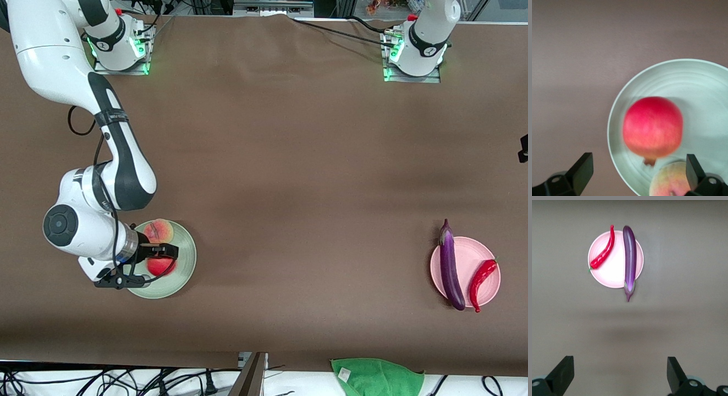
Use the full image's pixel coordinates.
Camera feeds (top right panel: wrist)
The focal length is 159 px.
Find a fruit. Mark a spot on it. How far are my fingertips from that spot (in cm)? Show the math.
Where the fingertips would meet: at (640, 156), depth ~ 16.4 cm
Fruit: at (652, 126), depth ~ 17.8 cm
Forward = object depth - fingertip depth = 17.8 - 16.4 = 1.4 cm
Right of the fingertips ~ 1.2 cm
Down from the fingertips ~ -2.9 cm
Total distance = sqrt(forward**2 + right**2 + down**2) = sqrt(1.4**2 + 1.2**2 + (-2.9)**2) = 3.4 cm
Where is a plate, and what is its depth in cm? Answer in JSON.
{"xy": [724, 111], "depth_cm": 22.8}
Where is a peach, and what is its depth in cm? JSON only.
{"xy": [673, 182], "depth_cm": 19.7}
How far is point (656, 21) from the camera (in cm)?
23.6
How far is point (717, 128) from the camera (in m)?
0.233
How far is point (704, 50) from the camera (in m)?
0.226
